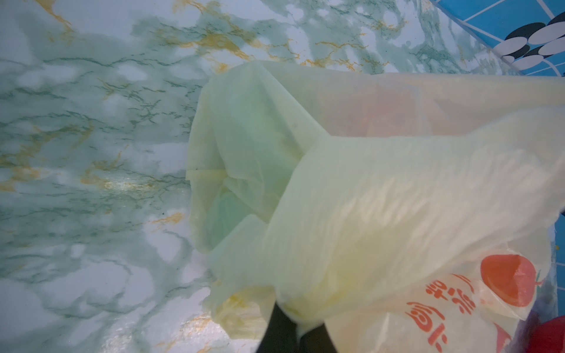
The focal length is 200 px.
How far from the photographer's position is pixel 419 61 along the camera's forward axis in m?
0.304

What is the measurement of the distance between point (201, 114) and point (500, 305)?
31.9 cm

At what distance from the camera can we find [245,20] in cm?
19.0

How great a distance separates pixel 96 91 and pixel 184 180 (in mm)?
82

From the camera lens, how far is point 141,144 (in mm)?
149

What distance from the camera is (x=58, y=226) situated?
0.128 m

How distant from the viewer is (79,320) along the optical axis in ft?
0.427

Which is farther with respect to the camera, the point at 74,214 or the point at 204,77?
the point at 204,77

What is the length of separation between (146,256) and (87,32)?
6.14 inches

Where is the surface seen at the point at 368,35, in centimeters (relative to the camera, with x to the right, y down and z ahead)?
(10.1, -16.1, 26.0)

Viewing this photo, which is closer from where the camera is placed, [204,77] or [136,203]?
[136,203]

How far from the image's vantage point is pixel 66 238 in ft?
0.426

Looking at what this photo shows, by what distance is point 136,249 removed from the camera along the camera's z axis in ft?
0.476

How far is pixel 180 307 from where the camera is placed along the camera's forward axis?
0.507ft

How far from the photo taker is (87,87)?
13.8cm

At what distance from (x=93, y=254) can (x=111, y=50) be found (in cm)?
13.7

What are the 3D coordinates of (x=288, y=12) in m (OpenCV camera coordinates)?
(-0.004, -0.153, 0.210)

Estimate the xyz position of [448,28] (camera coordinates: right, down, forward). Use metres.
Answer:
(0.275, -0.227, 0.348)

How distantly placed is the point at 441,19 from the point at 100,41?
1.538 ft

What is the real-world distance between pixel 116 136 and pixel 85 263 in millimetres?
83
